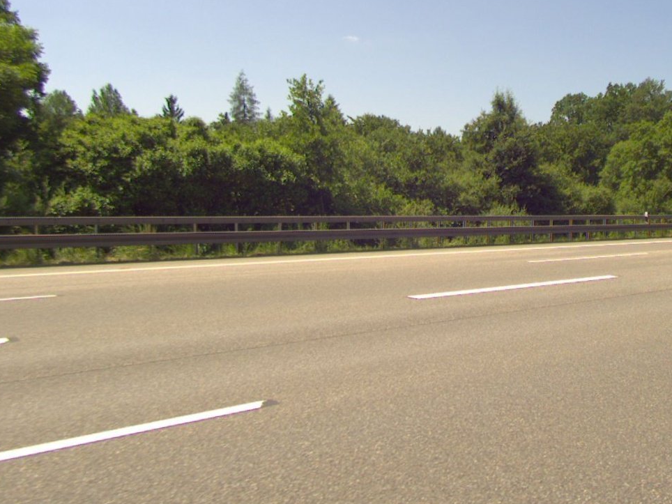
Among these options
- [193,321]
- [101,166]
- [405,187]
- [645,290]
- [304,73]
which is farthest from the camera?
[405,187]

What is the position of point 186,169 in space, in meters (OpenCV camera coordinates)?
(-4.99, -2.72, 23.97)

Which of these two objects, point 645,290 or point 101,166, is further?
point 101,166

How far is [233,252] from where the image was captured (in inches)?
808

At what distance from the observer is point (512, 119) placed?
36949 mm

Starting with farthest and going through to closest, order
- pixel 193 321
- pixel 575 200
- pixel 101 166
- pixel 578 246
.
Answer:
pixel 575 200
pixel 578 246
pixel 101 166
pixel 193 321

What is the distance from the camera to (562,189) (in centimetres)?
3716

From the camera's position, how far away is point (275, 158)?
85.8 feet

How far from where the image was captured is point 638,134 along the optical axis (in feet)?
168

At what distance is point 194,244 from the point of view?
65.3ft

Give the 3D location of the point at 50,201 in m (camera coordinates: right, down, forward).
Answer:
(-8.83, -1.56, 22.61)

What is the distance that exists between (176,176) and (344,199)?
702cm

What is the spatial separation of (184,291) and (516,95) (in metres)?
29.9

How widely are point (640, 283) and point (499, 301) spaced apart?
409 centimetres

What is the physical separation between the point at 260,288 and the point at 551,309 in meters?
5.16

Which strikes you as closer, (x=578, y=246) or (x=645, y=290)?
(x=645, y=290)

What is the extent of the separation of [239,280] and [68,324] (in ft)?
16.6

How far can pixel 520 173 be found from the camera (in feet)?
119

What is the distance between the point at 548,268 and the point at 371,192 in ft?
47.7

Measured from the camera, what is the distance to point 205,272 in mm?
15420

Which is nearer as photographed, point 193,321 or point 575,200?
point 193,321

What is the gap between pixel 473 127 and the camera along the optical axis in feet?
123

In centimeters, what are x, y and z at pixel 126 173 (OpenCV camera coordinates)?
(-674, -246, 2321)
